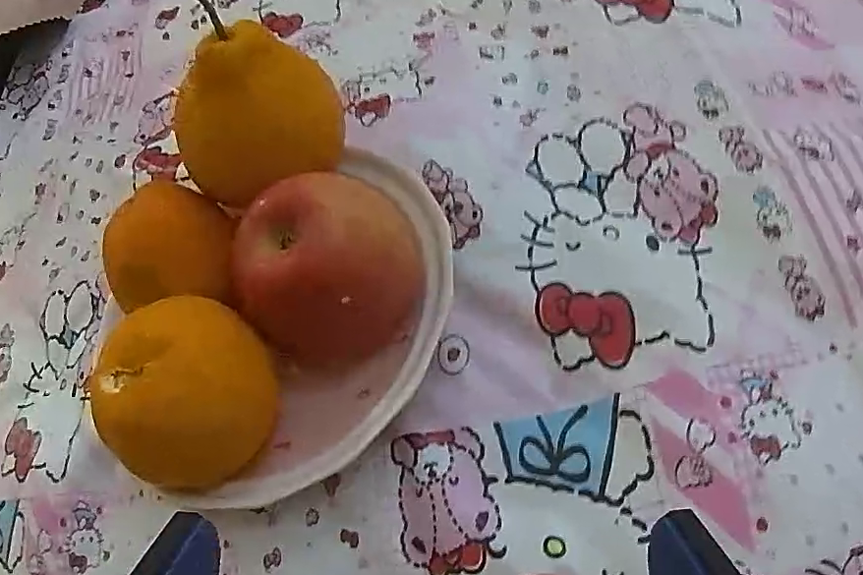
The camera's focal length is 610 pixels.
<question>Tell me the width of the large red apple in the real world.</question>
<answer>8 centimetres</answer>
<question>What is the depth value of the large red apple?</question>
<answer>23 centimetres from the camera.</answer>
